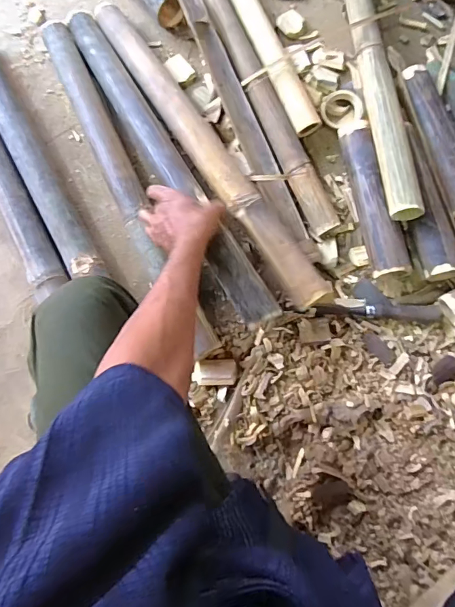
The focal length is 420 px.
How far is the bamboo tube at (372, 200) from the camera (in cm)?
68.8
